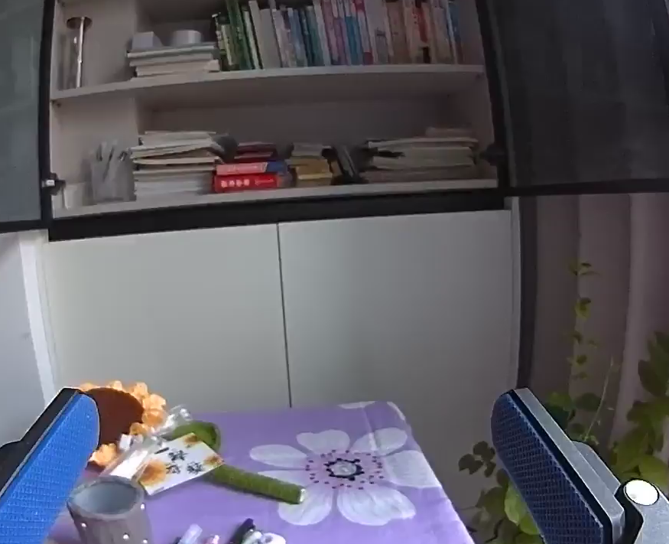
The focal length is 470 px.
1. Q: distance between point column 260, row 520 and point column 591, row 73?
A: 11.2cm
B: 84.2cm
C: 42.9cm
D: 21.9cm
B: 84.2cm
2. What margin of depth does point column 70, row 180 have over point column 591, row 73?
A: 26.1cm
B: 44.2cm
A: 26.1cm
3. What's the distance from my viewpoint to point column 306, row 144?
A: 240.1cm
B: 113.2cm
B: 113.2cm
4. State how much farther from the camera point column 510, row 314 is than point column 593, row 501.
A: 30.7cm
B: 65.9cm
C: 45.0cm
D: 96.6cm
D: 96.6cm
